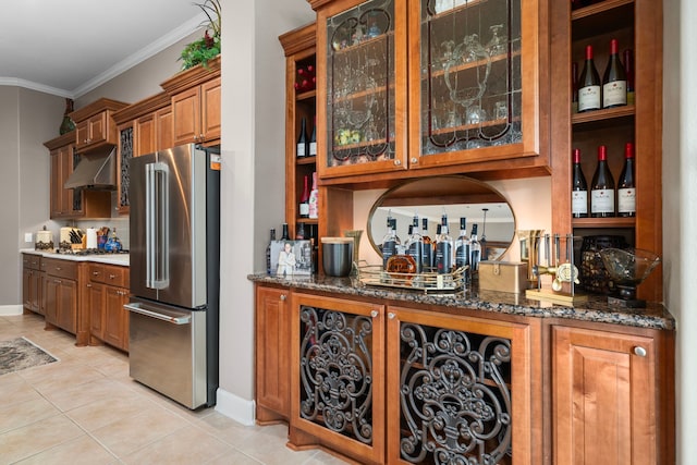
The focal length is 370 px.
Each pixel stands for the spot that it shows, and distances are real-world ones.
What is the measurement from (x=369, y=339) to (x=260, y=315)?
78 centimetres

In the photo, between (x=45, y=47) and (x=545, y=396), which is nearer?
(x=545, y=396)

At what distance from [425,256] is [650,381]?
3.46 feet

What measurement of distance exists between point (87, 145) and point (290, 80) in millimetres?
3664

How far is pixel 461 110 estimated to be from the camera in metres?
1.75

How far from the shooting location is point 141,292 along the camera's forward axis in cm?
275

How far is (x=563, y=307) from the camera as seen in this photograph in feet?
4.40

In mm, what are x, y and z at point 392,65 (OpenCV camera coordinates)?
(234, -886, 1951)

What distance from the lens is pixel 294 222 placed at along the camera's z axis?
256 centimetres

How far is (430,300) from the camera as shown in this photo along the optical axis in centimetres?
158

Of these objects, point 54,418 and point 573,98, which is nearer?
point 573,98

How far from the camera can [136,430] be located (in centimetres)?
223

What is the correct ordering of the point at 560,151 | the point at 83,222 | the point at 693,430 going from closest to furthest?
1. the point at 693,430
2. the point at 560,151
3. the point at 83,222

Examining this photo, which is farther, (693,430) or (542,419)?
(542,419)

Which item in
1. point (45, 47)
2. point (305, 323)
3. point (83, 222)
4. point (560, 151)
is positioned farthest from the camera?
point (83, 222)

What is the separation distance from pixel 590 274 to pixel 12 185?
7.12m

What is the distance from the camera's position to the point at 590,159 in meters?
1.73

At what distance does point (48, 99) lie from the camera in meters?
5.74

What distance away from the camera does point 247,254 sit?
7.70 ft

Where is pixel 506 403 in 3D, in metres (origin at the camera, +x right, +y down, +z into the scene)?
(0.61, 0.66, 1.42)

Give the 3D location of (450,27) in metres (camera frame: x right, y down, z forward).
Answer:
(0.49, -0.99, 1.78)

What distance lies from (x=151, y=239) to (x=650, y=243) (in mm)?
2819

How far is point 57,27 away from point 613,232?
214 inches
